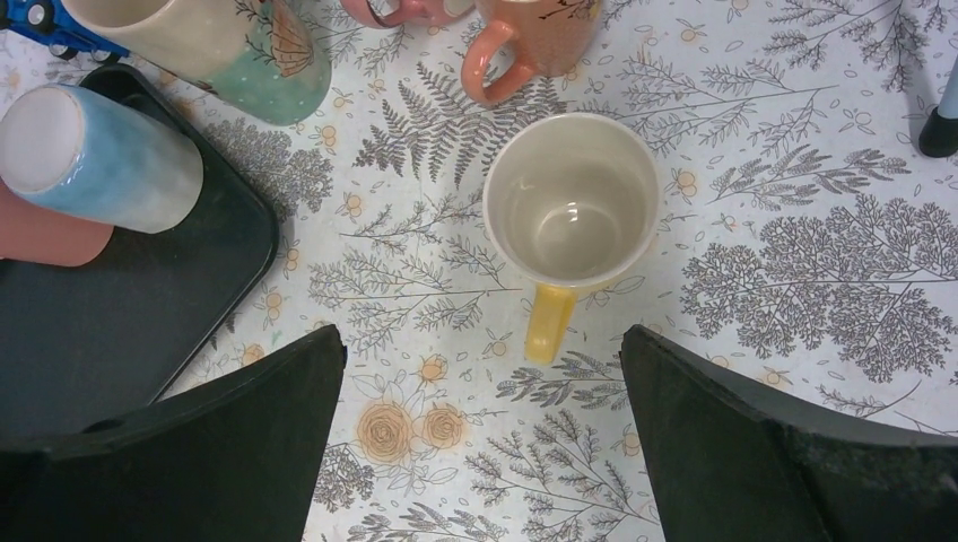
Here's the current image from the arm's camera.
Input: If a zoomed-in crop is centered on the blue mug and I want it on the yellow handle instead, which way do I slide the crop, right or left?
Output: right
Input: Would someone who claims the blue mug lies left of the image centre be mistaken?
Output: no
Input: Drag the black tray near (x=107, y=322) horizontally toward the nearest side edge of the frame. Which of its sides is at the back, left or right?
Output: right
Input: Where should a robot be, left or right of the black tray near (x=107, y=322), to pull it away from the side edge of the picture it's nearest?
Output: right
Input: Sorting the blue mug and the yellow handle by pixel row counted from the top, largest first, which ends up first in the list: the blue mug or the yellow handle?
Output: the yellow handle
